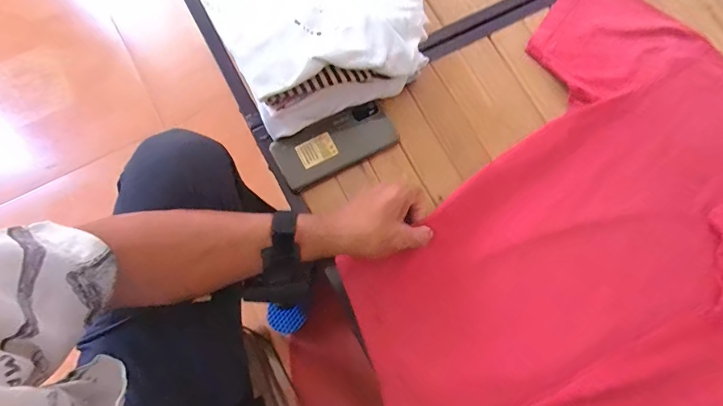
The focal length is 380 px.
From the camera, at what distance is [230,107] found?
36.10 inches

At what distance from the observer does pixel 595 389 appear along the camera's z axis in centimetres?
44.6

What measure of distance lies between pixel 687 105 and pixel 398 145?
40.7 centimetres

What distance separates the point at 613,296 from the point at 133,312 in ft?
1.80

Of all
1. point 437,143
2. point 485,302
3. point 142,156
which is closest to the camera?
point 142,156

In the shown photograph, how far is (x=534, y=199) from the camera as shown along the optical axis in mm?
493

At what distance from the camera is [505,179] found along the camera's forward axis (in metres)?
0.49

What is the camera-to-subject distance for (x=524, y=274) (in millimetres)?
480

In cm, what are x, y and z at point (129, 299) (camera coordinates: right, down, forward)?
(-21.0, 8.7, 34.6)

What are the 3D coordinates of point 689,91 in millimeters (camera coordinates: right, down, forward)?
(460, -157, 536)

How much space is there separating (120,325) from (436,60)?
50.3 centimetres

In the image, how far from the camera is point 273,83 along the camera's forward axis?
0.43m

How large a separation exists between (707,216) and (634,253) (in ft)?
0.41

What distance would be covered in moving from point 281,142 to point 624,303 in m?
0.48

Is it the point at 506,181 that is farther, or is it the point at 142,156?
the point at 506,181

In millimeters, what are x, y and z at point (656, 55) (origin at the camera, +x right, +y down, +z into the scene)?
(427, -214, 553)

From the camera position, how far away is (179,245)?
1.075ft

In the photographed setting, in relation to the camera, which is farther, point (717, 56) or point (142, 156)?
point (717, 56)

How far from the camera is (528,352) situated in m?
0.46

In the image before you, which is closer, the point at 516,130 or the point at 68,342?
the point at 68,342

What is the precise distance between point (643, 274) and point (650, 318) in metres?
0.05

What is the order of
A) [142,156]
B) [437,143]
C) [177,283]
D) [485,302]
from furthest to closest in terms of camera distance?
[437,143]
[485,302]
[142,156]
[177,283]

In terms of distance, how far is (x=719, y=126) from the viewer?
52.5 cm
